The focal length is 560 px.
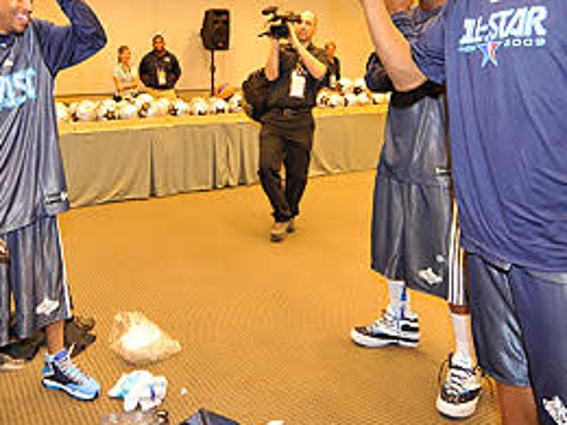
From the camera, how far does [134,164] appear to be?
216 inches

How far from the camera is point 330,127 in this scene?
6.85 metres

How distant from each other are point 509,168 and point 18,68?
171cm

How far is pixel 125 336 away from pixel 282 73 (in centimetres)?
239

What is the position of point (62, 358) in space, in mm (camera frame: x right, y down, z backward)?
(-958, 623, -2377)

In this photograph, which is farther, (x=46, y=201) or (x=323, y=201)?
(x=323, y=201)

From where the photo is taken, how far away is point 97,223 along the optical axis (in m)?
4.74

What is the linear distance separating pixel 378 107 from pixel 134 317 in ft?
17.1

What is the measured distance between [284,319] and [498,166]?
2.01m

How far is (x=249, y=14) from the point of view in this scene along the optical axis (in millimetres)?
9487

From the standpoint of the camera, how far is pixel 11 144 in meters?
2.01

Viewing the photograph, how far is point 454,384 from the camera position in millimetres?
2480

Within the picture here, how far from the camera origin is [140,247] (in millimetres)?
4224

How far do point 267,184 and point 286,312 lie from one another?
1.55m

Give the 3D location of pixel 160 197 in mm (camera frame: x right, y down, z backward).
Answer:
(-1300, -164, -5722)

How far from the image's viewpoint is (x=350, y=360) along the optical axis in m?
2.85

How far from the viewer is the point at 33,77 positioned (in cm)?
205

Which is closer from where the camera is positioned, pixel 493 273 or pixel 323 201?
pixel 493 273

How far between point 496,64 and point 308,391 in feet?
5.44

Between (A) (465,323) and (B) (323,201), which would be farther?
(B) (323,201)

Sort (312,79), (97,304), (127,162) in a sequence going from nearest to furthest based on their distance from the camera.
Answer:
(97,304)
(312,79)
(127,162)

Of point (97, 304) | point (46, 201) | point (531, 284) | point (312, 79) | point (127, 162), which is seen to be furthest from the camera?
point (127, 162)

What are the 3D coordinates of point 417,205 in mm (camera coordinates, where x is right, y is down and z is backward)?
(567, -43, -2621)
